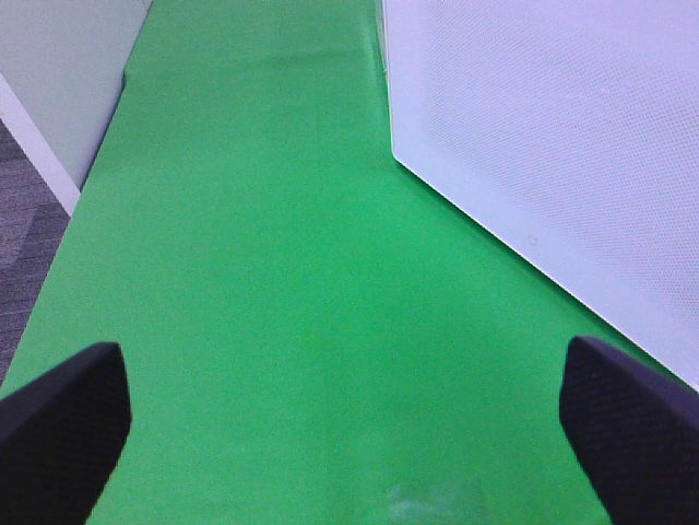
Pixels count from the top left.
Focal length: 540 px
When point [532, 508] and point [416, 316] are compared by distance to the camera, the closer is point [532, 508].
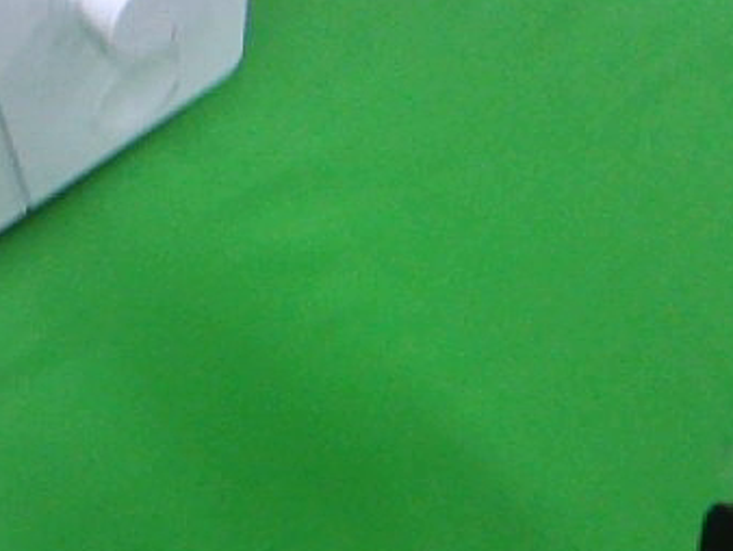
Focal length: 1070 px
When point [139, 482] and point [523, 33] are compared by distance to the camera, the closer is point [139, 482].
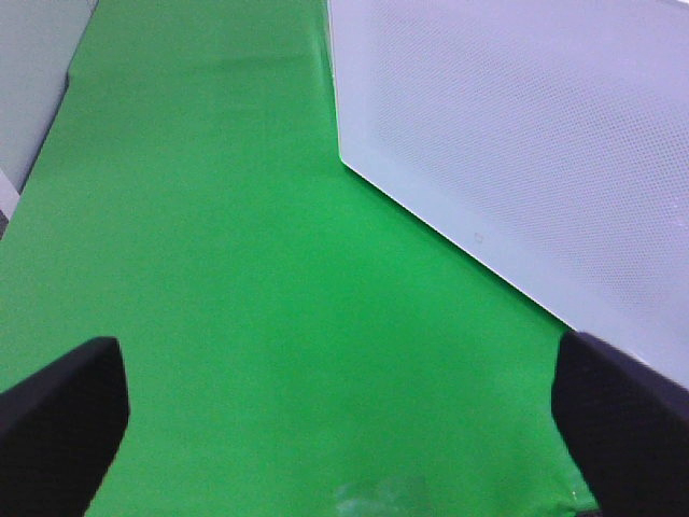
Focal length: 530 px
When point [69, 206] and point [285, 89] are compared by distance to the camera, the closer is point [69, 206].
